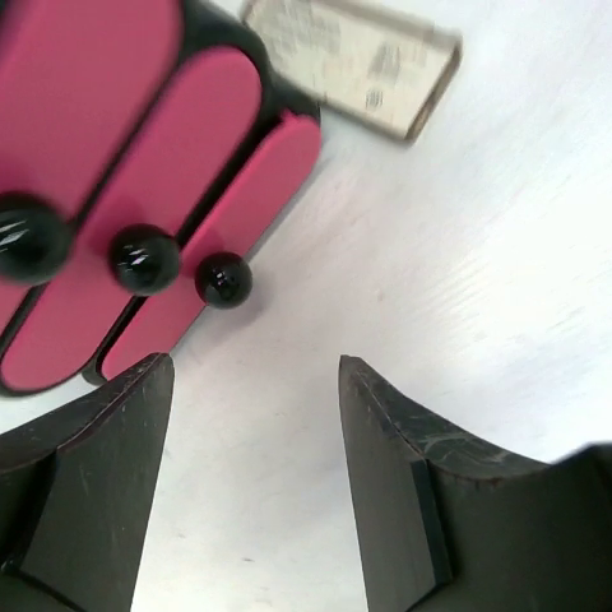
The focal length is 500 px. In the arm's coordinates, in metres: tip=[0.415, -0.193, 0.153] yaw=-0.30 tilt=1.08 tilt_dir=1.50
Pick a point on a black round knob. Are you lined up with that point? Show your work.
Black round knob: at (222, 274)
Going straight down, the gripper lands at: (359, 375)
Gap right in the image ~ -0.060 m
Gap up in the image ~ 0.052 m
Image right, in the arm's axes = (cos(yaw), sin(yaw)) = (cos(-0.30), sin(-0.30)) = (0.955, -0.296)
Image up, in the arm's axes = (-sin(yaw), cos(yaw)) = (0.296, 0.955)
Move = gap right * image right + gap up * image up = -0.060 * (0.955, -0.296) + 0.052 * (0.296, 0.955) = (-0.042, 0.067) m
Goal = tip + move = (0.415, -0.193) + (-0.042, 0.067) = (0.373, -0.126) m
Distance to move = sqrt((-0.042)**2 + 0.067**2) = 0.079 m
Lined up (within 0.02 m)? 0.079 >= 0.02, so no
